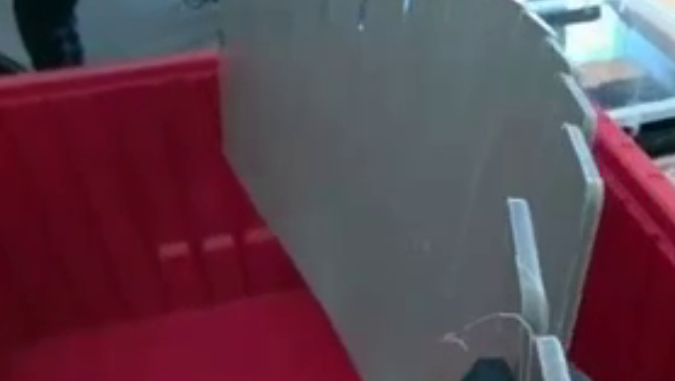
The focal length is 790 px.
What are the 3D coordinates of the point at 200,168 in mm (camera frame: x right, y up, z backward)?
(-95, 14, -587)

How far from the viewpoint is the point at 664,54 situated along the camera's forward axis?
0.72 meters

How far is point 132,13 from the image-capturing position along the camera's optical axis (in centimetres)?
280.2

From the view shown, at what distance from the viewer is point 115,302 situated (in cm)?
61.5

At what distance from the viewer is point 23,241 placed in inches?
23.05

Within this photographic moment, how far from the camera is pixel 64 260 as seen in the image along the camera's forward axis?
596 millimetres

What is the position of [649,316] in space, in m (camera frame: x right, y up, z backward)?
(0.148, -0.060, -0.355)

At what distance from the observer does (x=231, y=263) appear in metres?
0.62

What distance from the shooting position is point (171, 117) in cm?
57.1

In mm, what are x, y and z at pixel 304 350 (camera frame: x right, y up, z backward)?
(-22, -115, -564)

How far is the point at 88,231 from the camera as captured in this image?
0.59 metres

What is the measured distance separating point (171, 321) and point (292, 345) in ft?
0.34

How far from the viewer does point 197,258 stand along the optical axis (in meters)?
0.61
